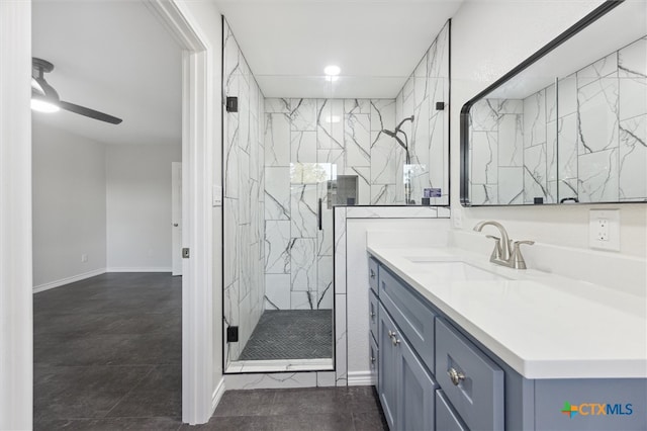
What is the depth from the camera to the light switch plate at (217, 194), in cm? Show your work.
Edges: (217, 185), (217, 206)
True span across the view ≈ 12.8 cm
Span in the image = 206 − 185 = 21 px
Focal length ≈ 290 px
Depth = focal length × true span ÷ span in the image = 290 × 12.8 ÷ 21 = 176.8 cm
